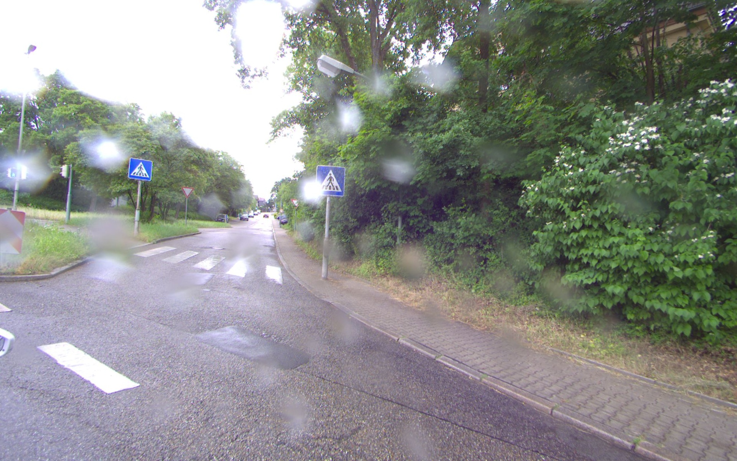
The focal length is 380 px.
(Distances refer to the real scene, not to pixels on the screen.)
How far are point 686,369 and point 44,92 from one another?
175ft

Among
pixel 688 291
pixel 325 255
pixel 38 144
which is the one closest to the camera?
pixel 688 291

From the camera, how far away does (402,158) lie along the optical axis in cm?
966

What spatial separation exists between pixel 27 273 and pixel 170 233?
12.9 m

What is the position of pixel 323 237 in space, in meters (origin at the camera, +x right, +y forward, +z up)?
(-2.02, 16.35, 0.13)

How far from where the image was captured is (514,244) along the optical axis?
8.38 metres

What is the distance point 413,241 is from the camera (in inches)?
447

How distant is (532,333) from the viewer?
20.5 feet

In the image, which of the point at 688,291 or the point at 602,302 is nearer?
the point at 688,291

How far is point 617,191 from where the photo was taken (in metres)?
5.45

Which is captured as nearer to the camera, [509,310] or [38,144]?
[509,310]

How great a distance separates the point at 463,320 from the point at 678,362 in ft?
10.4

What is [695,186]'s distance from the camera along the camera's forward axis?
4811 millimetres

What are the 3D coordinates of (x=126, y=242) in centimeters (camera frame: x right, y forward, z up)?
(-938, 1462, -4)

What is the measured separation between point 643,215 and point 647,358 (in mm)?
1929

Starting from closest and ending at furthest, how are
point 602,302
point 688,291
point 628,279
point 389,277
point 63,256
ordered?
point 688,291, point 628,279, point 602,302, point 63,256, point 389,277

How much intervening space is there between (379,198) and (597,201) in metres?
7.37

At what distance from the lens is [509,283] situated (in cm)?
790

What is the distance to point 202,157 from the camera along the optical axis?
20212mm

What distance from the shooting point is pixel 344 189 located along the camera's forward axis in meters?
11.0

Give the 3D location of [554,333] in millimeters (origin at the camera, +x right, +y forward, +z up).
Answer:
(3085, 6348, -1487)

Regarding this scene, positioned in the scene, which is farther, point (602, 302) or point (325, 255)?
point (325, 255)

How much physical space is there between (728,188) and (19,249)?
448 inches
